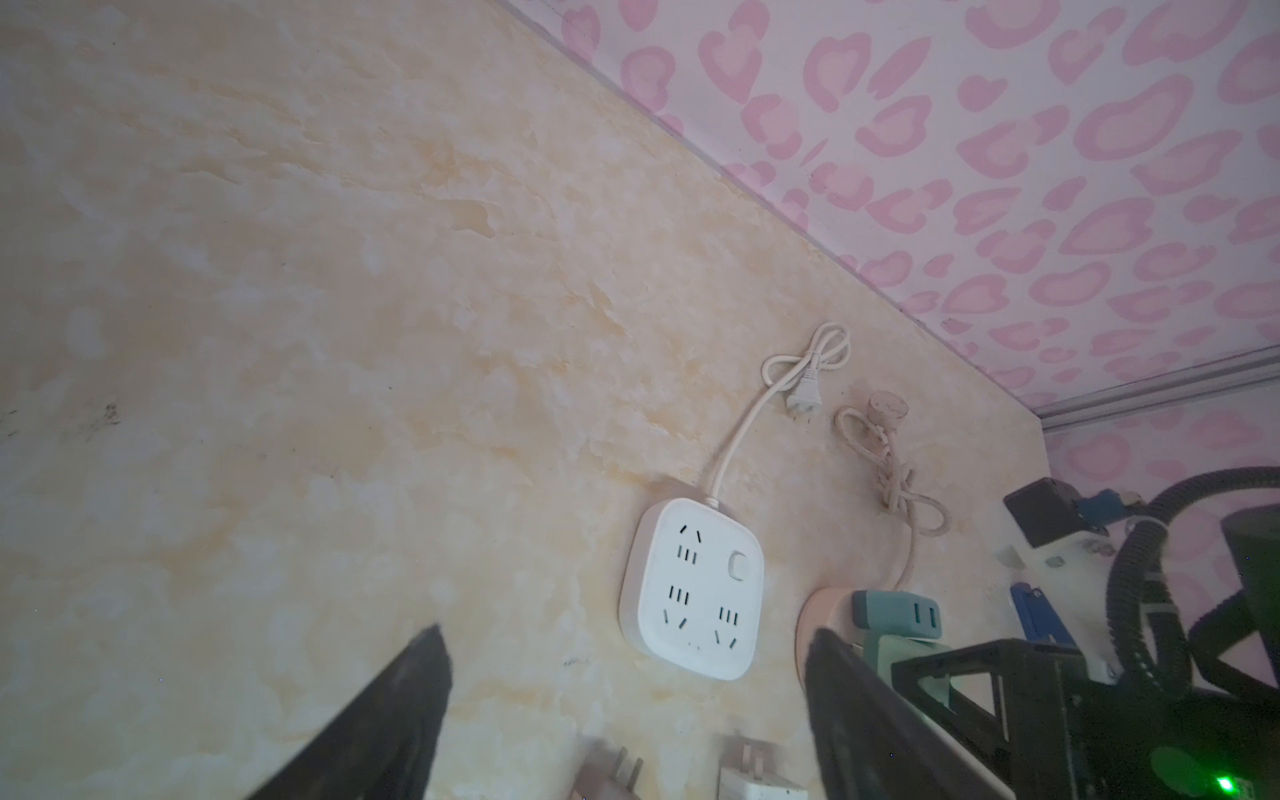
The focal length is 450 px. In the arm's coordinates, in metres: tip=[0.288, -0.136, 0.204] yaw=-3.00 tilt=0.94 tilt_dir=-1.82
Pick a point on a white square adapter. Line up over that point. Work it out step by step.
White square adapter: pixel (695, 565)
Spot straight below the gripper: (453, 616)
Gap right in the picture ≈ 0.148 m
Gap up in the picture ≈ 0.027 m
Picture right, in the arm's axes = (cos(yaw), sin(yaw)) = (cos(-3.00), sin(-3.00)) = (-0.990, -0.141)
Picture up, in the arm's axes = (-sin(yaw), cos(yaw)) = (0.141, -0.990)
Move = gap right × picture right + gap up × picture up = 0.148 × (-0.990, -0.141) + 0.027 × (0.141, -0.990) = (-0.143, -0.048) m
New position = tip + move = (0.288, -0.136) + (-0.143, -0.048) = (0.145, -0.184) m
Distance to move = √((-0.143)² + (-0.048)²) = 0.151 m
Lined up before the move (within 0.02 m)? 0.151 ≥ 0.02, so no
